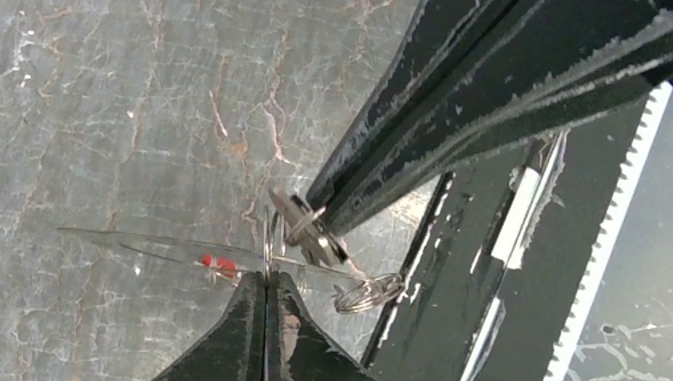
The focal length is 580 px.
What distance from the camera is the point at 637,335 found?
1.379 feet

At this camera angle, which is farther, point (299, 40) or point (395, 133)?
point (299, 40)

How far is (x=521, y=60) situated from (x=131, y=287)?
327 mm

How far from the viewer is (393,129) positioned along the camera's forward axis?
0.109m

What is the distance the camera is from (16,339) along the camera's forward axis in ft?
1.132

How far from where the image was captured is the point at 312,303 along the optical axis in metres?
0.384

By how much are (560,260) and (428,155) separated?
0.346 m

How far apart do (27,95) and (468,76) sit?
358 millimetres

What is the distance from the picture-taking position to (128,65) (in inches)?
15.14

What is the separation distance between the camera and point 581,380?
40.8 cm

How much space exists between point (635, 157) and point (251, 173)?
10.96 inches

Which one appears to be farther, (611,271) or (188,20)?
(611,271)

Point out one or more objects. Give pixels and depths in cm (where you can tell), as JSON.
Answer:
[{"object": "keyring", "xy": [133, 244]}, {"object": "toothed strip", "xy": [615, 219], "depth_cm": 43.1}, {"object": "red-headed key", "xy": [220, 267], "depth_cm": 36.8}]

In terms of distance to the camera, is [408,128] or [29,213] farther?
[29,213]

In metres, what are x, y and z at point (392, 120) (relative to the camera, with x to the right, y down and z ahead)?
(0.010, -0.013, 0.108)

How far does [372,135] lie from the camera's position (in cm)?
11.1

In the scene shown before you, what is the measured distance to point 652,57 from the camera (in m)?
0.113

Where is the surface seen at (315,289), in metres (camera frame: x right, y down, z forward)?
(-0.015, 0.067, 0.386)
